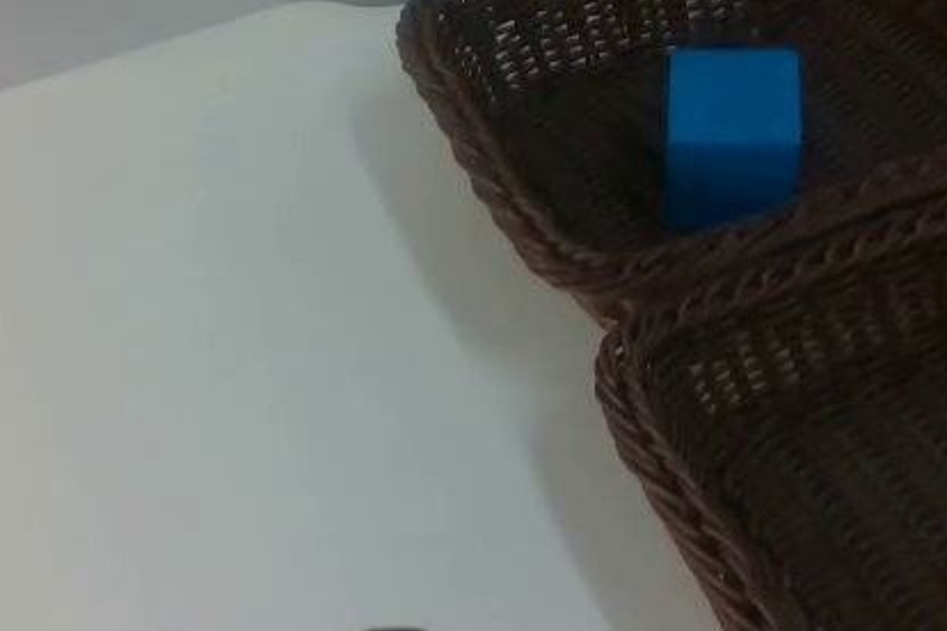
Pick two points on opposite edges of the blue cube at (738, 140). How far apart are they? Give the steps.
True span ≈ 4.8 cm
Opposite edges: (669, 140), (801, 140)
Span in the image = 801 − 669 = 132 px
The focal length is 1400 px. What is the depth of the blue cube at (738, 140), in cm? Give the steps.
Distance from the camera = focal length × true span / span in the image = 1400 × 4.8 / 132 = 50.9 cm
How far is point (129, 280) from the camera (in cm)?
59.8
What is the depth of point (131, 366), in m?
0.57
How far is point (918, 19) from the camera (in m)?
0.63
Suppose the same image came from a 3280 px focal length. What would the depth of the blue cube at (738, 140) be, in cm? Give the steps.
Distance from the camera = focal length × true span / span in the image = 3280 × 4.8 / 132 = 119.3 cm
